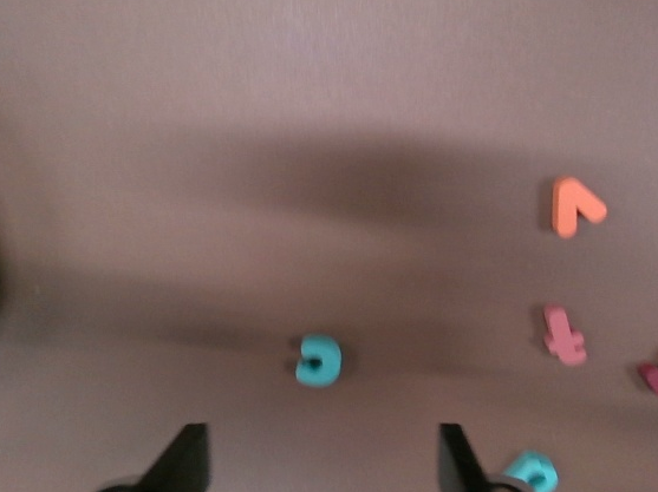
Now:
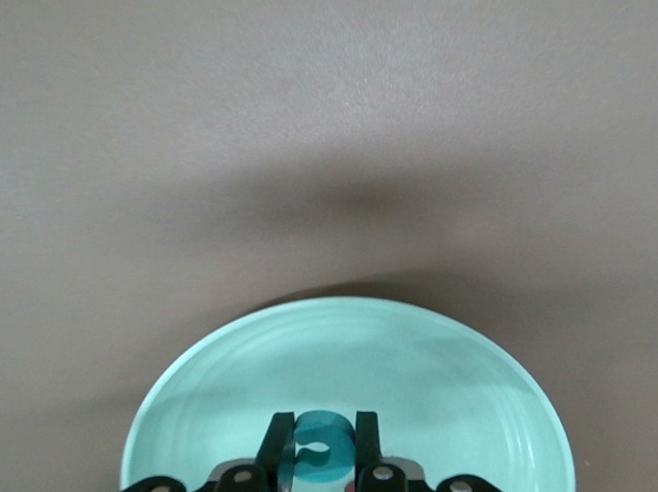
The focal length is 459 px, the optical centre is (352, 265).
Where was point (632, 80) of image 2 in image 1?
out of view
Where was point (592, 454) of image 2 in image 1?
[36, 282]
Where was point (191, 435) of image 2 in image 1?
out of view
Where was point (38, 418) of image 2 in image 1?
out of view
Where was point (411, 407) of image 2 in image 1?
out of view
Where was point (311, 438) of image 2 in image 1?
moved
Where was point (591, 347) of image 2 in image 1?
[33, 163]
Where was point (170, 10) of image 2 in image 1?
out of view
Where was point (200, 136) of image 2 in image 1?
out of view
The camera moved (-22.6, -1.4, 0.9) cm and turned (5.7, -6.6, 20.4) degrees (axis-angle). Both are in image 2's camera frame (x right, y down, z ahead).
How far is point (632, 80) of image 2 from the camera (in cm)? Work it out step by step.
Same point in image 1: out of view, so can't triangulate
Depth by eye ≈ 17.6 cm
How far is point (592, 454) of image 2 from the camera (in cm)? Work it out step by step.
Same point in image 1: (36, 282)
Lens distortion: small
Corrected for the turn = (36, 282) rotated by (-5.7, 6.6, -20.4) degrees = (134, 420)
Disparity in x = 134 - 592 = -458 px
Pixels from centre = 134 - 352 = -218 px
Depth = (focal length * move right - pixels from centre * move ahead) / disparity = (459 * (-22.6) - (-218) * 0.9) / (-458) = (-10373.4 - (-196.2)) / (-458) = -10177.2 / (-458) = 22.2 cm
